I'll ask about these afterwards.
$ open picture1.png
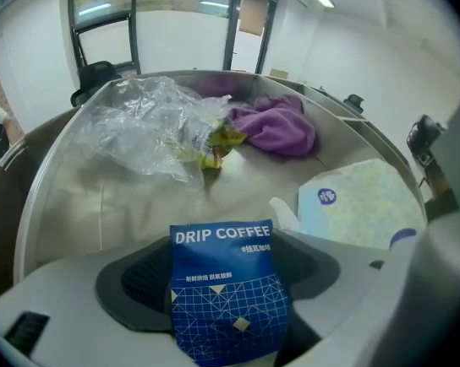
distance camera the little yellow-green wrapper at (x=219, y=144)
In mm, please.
Approx. 147 mm
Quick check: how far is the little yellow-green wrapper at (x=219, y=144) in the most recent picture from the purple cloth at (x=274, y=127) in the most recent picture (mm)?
Approx. 102 mm
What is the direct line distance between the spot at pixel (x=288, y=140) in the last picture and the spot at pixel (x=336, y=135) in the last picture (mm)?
Approx. 88 mm
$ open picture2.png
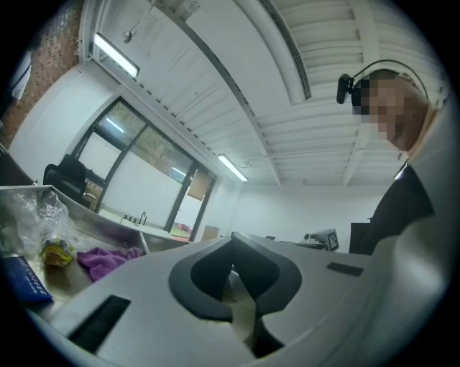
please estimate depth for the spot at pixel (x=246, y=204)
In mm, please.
Approx. 3439 mm
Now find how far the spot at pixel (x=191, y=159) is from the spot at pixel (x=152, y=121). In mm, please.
Approx. 1331 mm
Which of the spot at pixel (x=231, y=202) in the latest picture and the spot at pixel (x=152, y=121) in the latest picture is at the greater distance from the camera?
The spot at pixel (x=231, y=202) in the latest picture
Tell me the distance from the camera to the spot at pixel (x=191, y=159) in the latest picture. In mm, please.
Approx. 2823 mm
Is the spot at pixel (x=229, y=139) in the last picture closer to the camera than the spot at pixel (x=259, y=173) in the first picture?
No
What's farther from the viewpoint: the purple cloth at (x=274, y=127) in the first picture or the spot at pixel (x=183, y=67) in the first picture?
The spot at pixel (x=183, y=67) in the first picture
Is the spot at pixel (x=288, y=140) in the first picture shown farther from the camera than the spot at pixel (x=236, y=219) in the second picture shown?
No
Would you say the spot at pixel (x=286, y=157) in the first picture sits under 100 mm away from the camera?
No
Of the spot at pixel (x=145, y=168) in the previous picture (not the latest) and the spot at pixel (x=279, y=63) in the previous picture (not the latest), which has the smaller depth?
The spot at pixel (x=145, y=168) in the previous picture (not the latest)
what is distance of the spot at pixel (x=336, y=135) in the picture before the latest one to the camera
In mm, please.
Approx. 174 mm
